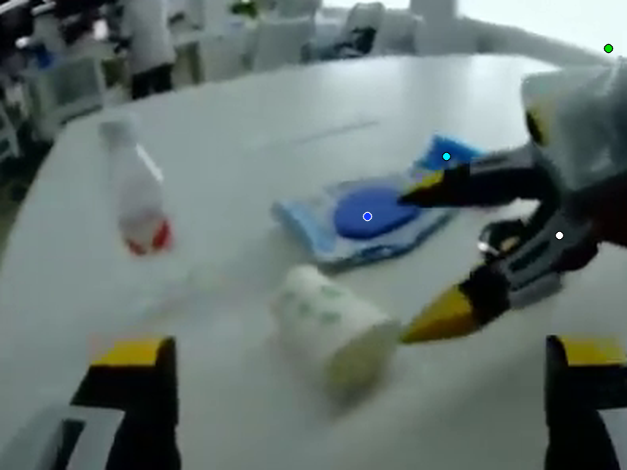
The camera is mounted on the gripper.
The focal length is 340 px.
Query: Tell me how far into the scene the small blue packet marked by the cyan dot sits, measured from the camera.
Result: roughly 45cm
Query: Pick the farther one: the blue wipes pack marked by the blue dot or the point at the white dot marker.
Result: the blue wipes pack marked by the blue dot
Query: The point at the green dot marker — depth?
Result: roughly 130cm
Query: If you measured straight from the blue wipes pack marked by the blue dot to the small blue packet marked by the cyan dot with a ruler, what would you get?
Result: roughly 18cm
